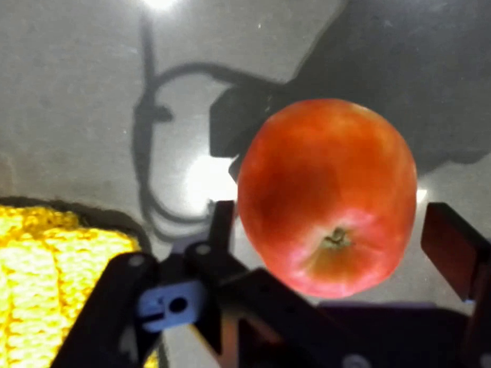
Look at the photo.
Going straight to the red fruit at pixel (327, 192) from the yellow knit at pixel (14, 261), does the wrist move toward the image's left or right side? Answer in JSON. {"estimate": "right"}
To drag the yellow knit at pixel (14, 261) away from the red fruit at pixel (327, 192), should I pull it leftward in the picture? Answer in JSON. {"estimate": "yes"}
